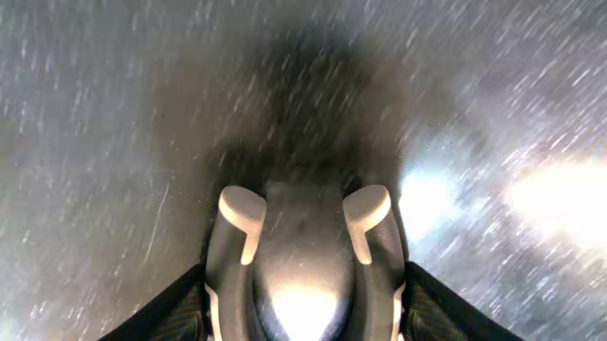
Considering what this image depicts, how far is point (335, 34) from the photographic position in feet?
0.235

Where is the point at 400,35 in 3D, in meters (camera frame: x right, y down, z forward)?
(0.024, -0.032, 0.072)

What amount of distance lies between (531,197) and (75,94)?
0.408ft

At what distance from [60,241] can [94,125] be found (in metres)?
0.038

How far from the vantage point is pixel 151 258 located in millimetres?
91

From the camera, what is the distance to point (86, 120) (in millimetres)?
77

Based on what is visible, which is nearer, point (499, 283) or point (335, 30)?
point (335, 30)

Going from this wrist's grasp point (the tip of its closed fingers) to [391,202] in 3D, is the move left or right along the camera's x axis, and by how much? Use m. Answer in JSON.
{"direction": "right", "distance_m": 0.026}

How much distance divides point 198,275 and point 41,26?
0.227 ft

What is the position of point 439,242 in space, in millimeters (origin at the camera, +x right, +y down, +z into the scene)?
(42, 21, 91)

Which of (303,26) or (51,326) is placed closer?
(303,26)

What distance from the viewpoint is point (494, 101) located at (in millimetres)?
78

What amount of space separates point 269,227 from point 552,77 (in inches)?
3.21

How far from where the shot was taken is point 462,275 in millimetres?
95

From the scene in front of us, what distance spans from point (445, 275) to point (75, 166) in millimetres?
111

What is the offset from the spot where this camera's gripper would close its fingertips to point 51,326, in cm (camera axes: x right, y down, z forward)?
(-7.9, 1.4, 0.1)

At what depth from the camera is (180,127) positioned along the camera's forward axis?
7.8cm

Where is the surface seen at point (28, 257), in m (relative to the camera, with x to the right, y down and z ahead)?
(-0.080, 0.026, 0.091)

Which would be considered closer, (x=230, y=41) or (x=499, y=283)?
(x=230, y=41)

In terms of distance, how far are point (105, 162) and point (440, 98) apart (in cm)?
8.8

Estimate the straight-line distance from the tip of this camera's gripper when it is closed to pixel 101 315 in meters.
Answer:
0.064

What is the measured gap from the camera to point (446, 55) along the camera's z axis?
74 mm

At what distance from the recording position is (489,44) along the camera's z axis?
0.240 feet

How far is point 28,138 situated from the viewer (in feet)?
0.257
